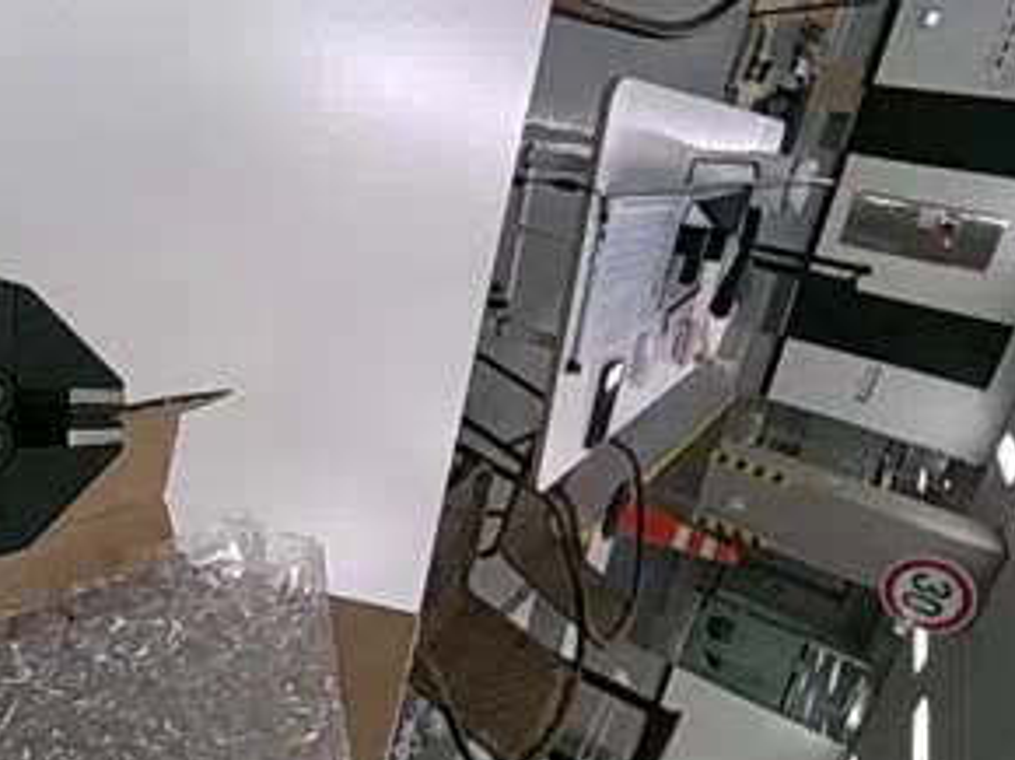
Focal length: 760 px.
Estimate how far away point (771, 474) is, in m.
7.601
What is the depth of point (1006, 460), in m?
7.808
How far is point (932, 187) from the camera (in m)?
8.469
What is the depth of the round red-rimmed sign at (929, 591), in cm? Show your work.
Real span: about 43.2 cm
Endpoints: (929, 558), (929, 632)
Apparent span = 632 - 558 = 74 px
Distance from the camera = focal length * real span / apparent span = 760 * 43.2 / 74 = 443.7 cm
